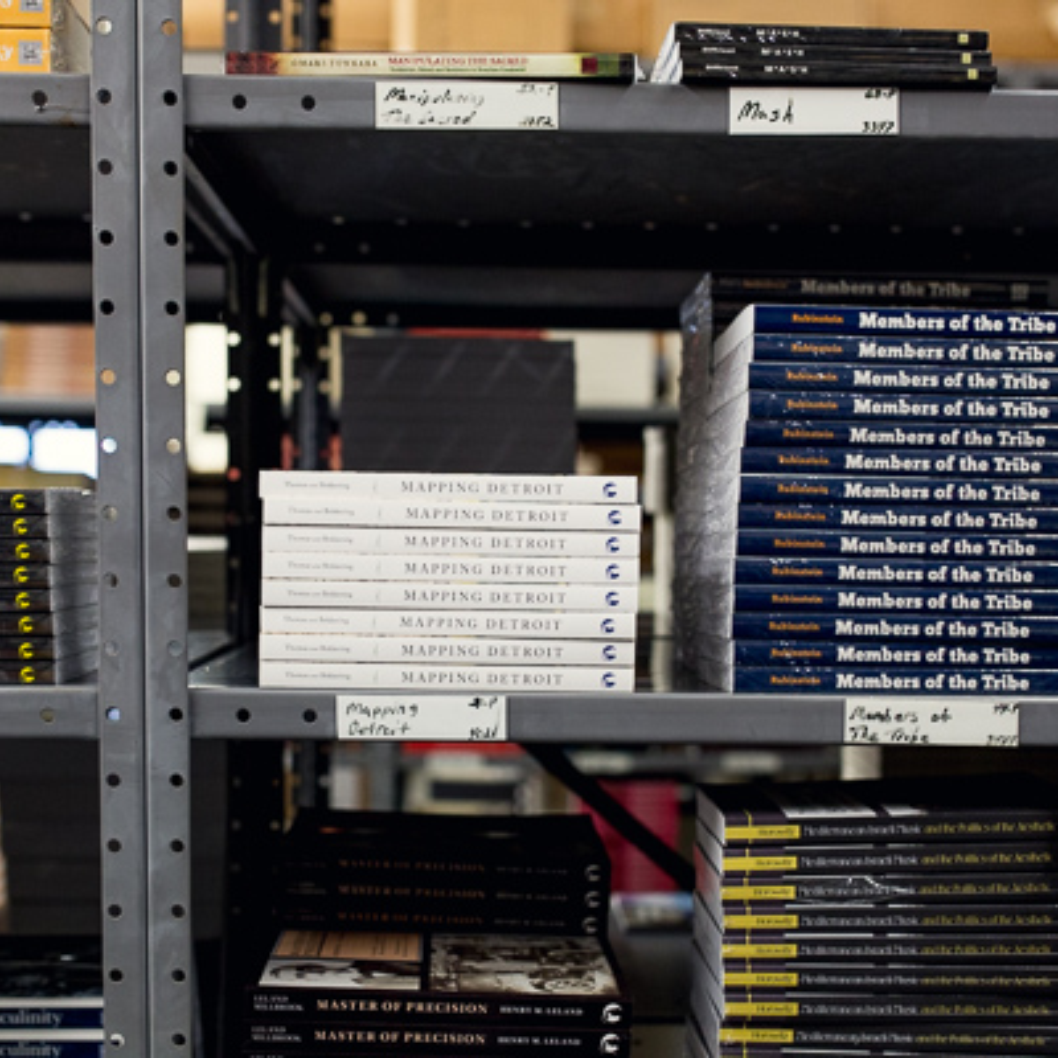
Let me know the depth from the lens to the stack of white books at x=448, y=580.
Roughly 72.6 cm
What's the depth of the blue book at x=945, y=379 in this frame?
Roughly 73.6 cm
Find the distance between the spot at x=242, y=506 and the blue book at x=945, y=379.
Roughly 51.1 cm
